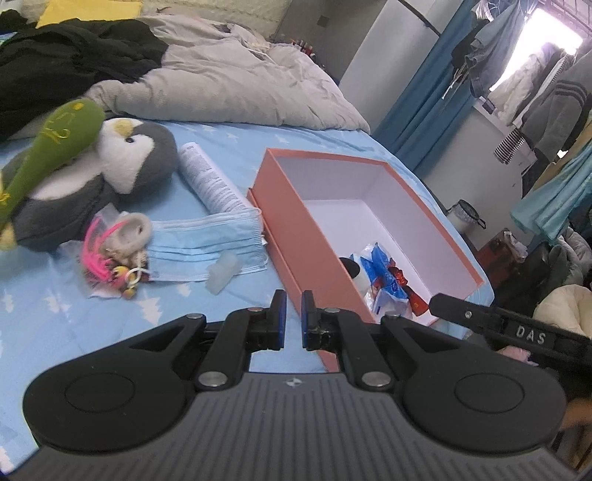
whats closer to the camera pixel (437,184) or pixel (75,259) The closer one is pixel (75,259).
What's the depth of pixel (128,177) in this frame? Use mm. Pixel (128,177) sits about 326mm away.
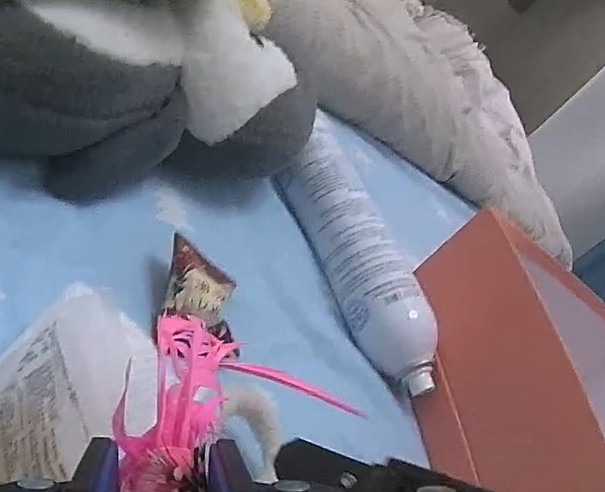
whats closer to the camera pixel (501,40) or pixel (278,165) The closer one is pixel (278,165).
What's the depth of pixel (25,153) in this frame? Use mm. Pixel (25,153) sits about 311mm away.
